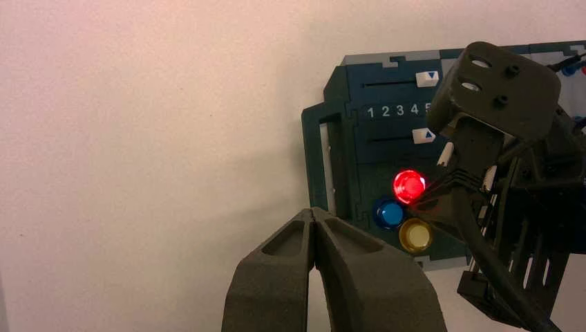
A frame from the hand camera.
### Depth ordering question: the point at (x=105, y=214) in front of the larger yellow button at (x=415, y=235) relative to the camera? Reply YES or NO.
NO.

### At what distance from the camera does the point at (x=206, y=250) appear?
The point at (x=206, y=250) is at a depth of 35.7 centimeters.

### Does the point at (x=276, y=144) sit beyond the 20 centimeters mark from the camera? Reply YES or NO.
YES.

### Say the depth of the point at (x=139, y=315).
The distance between the camera and the point at (x=139, y=315) comes out to 34.7 centimeters.

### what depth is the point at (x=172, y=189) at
The distance between the lens and the point at (x=172, y=189) is 35.9 centimeters.

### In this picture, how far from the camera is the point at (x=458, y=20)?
The point at (x=458, y=20) appears at a camera distance of 39.9 centimeters.

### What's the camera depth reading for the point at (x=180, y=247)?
From the viewpoint of this photo, the point at (x=180, y=247) is 35.5 centimeters away.

